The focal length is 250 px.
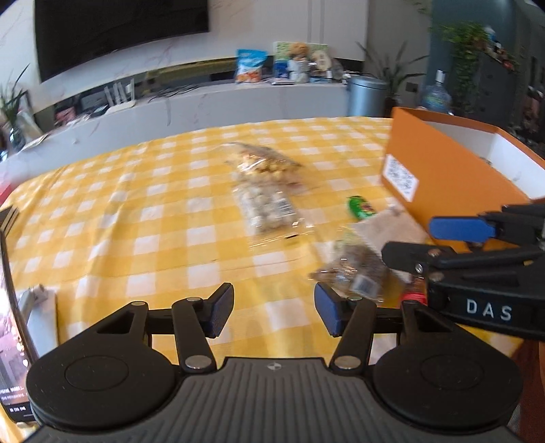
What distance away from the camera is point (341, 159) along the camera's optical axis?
0.39 meters

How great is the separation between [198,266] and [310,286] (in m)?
0.10

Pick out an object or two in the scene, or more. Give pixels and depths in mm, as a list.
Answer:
- yellow checked table (136, 218): 280 mm
- dark snack bag (354, 269): 189 mm

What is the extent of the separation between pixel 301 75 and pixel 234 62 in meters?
0.45

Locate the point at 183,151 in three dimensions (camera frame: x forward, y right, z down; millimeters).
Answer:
(417, -161, -136)

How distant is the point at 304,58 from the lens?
54.84 inches

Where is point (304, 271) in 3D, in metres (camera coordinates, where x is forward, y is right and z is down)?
(0.222, 0.027, 0.039)

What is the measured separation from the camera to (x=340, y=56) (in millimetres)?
1526

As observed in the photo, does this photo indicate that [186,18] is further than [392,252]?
Yes

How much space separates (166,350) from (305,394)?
152mm

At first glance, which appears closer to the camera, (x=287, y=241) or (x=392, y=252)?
(x=392, y=252)

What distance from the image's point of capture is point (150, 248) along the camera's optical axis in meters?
0.24

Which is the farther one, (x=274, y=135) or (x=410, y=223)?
(x=274, y=135)

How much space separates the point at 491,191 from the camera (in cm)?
15.8

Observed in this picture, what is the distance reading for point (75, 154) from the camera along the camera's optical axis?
117.7 centimetres

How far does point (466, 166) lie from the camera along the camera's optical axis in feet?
0.60

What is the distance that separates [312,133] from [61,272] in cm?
47.4

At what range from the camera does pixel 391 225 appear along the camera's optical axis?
21.4 centimetres
